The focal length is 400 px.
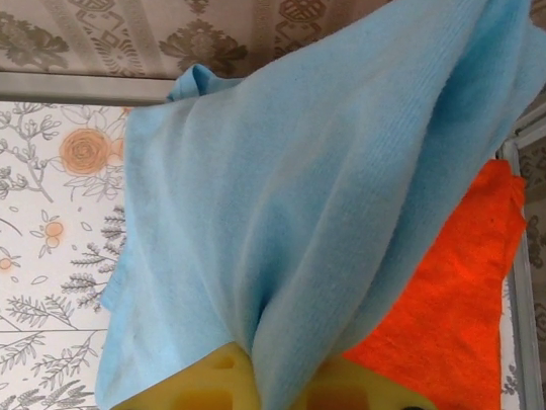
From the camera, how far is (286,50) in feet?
1.017

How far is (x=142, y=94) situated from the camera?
332 millimetres

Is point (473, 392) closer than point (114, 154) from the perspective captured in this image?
Yes

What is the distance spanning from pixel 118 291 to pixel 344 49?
23.4 cm

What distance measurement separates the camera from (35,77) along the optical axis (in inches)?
13.03

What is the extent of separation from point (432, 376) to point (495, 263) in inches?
3.68

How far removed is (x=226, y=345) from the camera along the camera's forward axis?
87 millimetres

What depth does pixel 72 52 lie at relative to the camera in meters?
0.314

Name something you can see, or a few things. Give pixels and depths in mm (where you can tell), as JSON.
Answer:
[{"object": "orange t-shirt", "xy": [453, 316], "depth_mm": 283}, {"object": "light blue t-shirt", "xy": [342, 174]}]

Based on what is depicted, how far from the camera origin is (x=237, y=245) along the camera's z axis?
0.350 feet

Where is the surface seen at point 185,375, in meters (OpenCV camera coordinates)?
(-0.017, 0.032, 0.074)

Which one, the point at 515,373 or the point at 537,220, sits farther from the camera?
the point at 537,220

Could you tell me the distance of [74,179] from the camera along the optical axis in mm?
306

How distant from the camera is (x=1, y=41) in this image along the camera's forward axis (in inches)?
11.84

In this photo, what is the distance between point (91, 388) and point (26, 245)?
11.7cm

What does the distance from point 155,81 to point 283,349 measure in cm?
32.2

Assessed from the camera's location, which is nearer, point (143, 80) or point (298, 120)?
point (298, 120)

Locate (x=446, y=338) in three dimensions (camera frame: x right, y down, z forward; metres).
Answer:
(0.123, 0.095, 0.280)
